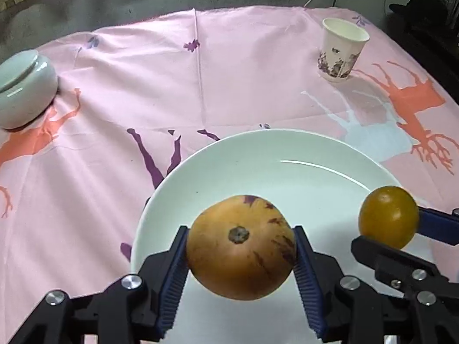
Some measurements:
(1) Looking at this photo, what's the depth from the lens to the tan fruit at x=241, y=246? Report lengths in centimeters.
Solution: 9.9 cm, roughly.
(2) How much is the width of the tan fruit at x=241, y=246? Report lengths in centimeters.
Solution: Around 4.6 cm across.
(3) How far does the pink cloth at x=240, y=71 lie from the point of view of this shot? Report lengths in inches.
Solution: That's 15.2 in.
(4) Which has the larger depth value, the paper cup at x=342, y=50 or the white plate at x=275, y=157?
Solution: I'd go with the paper cup.
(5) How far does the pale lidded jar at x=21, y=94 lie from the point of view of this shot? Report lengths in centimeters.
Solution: Depth: 28.6 cm.
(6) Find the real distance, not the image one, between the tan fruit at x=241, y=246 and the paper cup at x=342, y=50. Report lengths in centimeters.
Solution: ~33.6 cm
